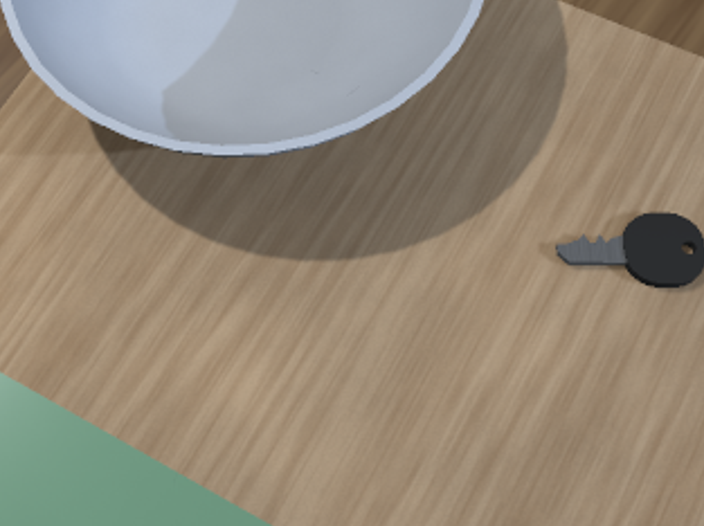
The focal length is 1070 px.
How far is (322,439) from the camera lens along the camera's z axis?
0.29 m

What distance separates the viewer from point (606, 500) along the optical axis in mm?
287

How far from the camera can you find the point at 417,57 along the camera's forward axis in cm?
31.7

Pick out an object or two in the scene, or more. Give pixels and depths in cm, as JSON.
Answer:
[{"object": "key", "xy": [646, 250], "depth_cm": 31.4}]

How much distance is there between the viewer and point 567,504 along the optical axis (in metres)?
0.29

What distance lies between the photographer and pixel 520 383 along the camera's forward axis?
0.30 metres

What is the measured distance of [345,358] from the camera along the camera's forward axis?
0.30m

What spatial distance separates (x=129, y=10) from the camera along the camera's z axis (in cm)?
34.2
